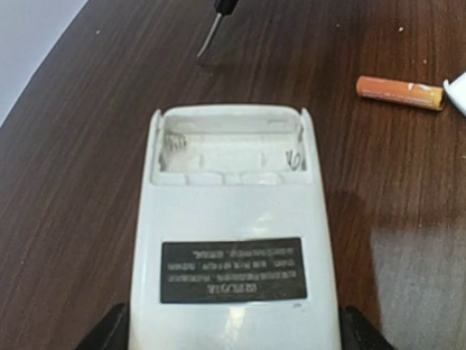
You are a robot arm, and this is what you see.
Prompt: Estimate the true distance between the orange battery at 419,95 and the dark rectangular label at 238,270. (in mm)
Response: 114mm

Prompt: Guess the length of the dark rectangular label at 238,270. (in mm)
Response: 36mm

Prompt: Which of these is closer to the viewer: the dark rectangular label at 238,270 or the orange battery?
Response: The dark rectangular label

